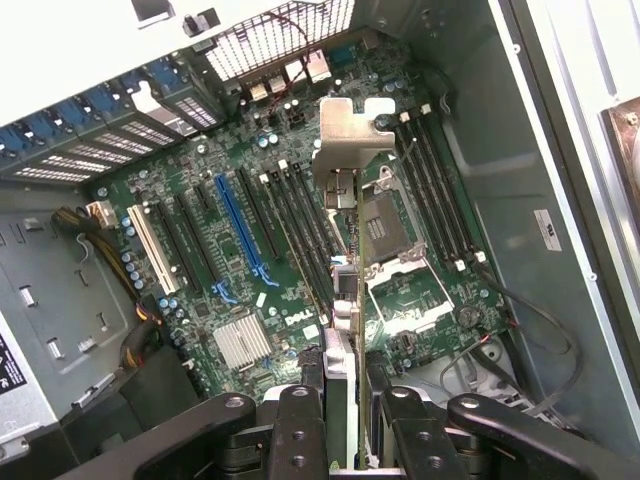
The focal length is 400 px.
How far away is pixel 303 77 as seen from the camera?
329 millimetres

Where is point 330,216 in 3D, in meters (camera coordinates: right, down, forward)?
(0.011, -0.026, 0.366)

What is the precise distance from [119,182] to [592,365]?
408 millimetres

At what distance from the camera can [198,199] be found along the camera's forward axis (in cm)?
36.2

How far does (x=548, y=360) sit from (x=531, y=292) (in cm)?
6.7

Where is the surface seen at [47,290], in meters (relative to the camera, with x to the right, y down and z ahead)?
(-0.188, 0.032, 0.270)

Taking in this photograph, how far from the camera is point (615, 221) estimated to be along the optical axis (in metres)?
0.402

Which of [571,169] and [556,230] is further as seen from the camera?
[556,230]

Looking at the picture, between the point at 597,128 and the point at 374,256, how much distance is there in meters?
0.262

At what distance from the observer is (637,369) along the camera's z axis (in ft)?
0.775

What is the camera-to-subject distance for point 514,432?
0.090 metres

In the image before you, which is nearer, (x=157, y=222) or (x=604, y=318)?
(x=604, y=318)

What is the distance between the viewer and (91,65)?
0.209 m

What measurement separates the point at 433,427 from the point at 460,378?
348 millimetres

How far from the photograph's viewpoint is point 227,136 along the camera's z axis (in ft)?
1.177

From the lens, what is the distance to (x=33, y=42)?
0.357m

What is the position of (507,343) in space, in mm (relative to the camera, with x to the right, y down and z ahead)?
(192, 100, 398)

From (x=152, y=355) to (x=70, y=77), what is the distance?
21.2 cm

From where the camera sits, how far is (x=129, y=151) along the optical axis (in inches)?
12.76

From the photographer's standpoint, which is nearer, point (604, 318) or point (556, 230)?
point (604, 318)

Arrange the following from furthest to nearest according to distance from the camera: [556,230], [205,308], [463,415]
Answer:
[205,308] > [556,230] > [463,415]

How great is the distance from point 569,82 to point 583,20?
2.29 inches

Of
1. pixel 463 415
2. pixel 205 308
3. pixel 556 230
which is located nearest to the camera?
pixel 463 415
